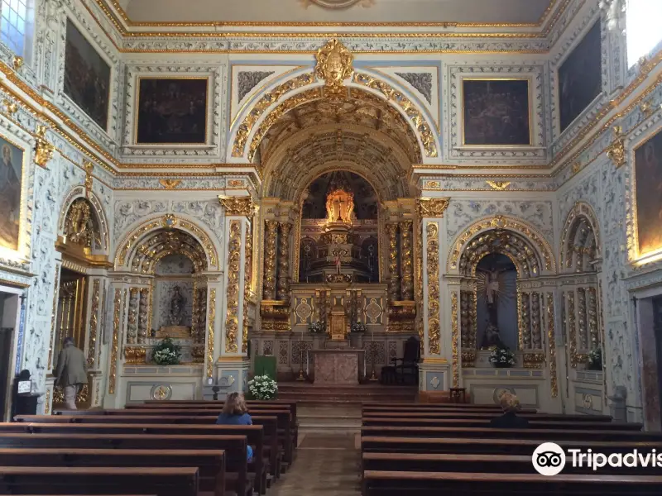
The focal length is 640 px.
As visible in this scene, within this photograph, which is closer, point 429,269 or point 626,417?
point 626,417

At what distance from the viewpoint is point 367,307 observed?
2569 centimetres

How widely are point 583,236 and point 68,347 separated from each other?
13730 millimetres

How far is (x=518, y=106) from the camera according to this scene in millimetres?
19340

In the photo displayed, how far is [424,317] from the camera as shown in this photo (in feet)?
61.6

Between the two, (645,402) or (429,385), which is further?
(429,385)

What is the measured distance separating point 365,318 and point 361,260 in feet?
8.65

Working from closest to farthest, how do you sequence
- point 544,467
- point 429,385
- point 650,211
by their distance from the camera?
point 544,467, point 650,211, point 429,385

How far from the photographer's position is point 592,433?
28.1 feet

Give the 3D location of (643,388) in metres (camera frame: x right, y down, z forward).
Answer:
(6.22, 2.79, 12.58)

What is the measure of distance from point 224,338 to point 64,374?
4.43 metres

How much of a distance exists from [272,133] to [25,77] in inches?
417

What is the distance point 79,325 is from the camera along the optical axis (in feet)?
58.1

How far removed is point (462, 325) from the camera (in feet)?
64.6

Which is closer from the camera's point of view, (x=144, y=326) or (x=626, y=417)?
(x=626, y=417)

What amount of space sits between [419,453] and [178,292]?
46.1 ft

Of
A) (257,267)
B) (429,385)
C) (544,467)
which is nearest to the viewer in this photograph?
(544,467)

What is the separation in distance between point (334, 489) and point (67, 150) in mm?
10887

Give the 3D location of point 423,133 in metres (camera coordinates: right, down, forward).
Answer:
(2.81, -3.49, 19.39)

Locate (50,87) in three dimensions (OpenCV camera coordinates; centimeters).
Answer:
(-648, -373, 1494)

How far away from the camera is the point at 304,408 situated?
19.1 meters

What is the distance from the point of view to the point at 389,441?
765 centimetres

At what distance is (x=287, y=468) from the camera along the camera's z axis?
37.4 ft
